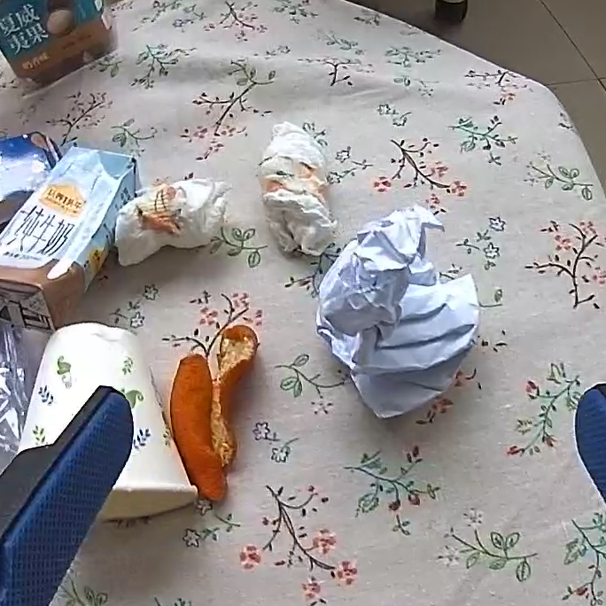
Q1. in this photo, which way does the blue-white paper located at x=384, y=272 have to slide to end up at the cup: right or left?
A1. left

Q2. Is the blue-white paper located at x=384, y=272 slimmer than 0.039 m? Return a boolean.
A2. false

